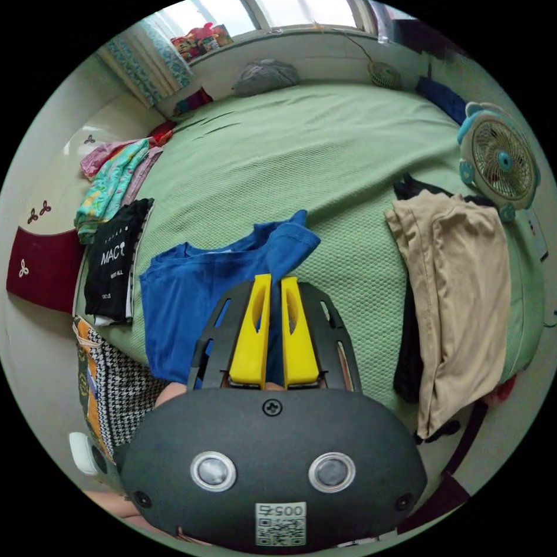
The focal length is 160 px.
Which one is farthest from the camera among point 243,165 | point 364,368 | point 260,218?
point 243,165

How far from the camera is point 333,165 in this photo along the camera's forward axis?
0.294 metres

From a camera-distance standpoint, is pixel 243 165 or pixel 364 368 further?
pixel 243 165

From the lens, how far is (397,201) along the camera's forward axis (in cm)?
20.3

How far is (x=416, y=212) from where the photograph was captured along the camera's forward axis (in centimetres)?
17.4

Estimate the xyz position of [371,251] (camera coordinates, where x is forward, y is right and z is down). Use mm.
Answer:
(225, 141, -41)

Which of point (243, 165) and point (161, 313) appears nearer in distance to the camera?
point (161, 313)

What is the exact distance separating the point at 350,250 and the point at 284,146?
0.319m

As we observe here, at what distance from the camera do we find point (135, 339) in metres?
0.318

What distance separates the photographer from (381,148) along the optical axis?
10.77 inches

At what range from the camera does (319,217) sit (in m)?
0.257

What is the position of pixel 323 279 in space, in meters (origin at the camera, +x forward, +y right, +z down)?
(0.241, 0.067, 0.001)

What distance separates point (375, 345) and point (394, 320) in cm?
4.4

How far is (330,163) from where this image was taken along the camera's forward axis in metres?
0.296

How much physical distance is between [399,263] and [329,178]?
0.688 feet

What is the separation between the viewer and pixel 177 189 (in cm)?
39.8

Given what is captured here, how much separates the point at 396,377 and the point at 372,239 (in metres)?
0.208

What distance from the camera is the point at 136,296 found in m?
0.340

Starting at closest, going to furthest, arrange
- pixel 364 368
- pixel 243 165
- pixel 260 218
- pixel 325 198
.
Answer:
pixel 364 368, pixel 325 198, pixel 260 218, pixel 243 165

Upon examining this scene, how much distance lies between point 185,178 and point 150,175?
37.5 cm

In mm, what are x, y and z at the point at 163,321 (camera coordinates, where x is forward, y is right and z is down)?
(291, -243, 89)

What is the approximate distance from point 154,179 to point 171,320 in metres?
0.636

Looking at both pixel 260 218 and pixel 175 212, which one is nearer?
pixel 260 218
